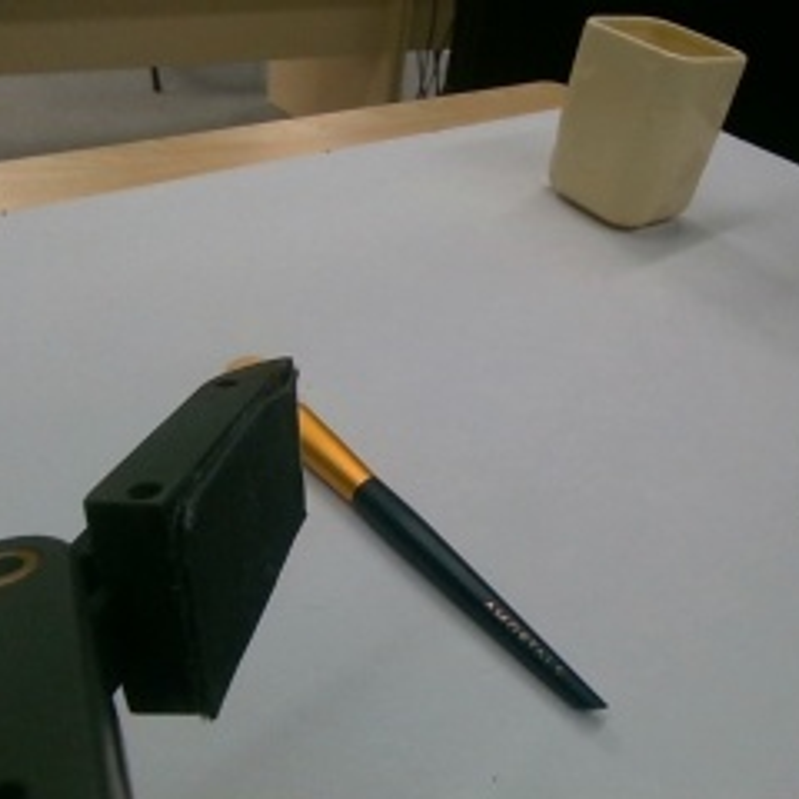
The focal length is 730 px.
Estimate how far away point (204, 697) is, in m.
0.071
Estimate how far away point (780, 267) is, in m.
0.479
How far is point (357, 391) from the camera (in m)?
0.306
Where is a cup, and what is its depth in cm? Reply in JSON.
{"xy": [654, 74], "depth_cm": 41.3}
